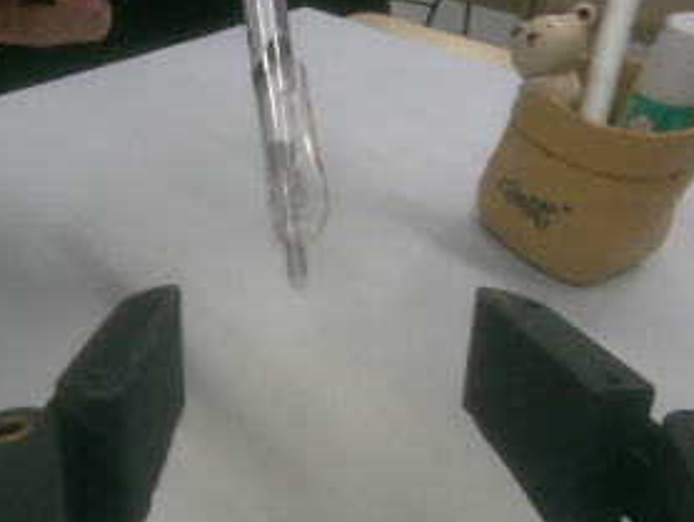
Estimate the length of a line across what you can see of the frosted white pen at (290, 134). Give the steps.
Real size ≈ 1.3 cm
Edge pixels: (263, 138), (313, 131)
Apparent size = √((313 − 263)² + (138 − 131)²) = 50 px
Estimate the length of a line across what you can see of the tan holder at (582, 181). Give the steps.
Real size ≈ 7.4 cm
Edge pixels: (510, 122), (675, 205)
Apparent size = √((675 − 510)² + (205 − 122)²) = 185 px
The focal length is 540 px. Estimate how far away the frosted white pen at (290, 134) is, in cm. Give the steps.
Distance = focal length × real size ÷ apparent size = 540 × 1.3 ÷ 50 = 14.0 cm
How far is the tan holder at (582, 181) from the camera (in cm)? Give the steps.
Distance = focal length × real size ÷ apparent size = 540 × 7.4 ÷ 185 = 21.6 cm
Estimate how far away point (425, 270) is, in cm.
26.1
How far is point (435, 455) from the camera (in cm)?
18.9
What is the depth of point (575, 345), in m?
0.08
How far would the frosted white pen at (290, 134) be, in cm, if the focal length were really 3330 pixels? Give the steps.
Distance = focal length × real size ÷ apparent size = 3330 × 1.3 ÷ 50 = 86.6 cm
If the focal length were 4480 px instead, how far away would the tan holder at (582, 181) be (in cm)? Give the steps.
Distance = focal length × real size ÷ apparent size = 4480 × 7.4 ÷ 185 = 179.2 cm
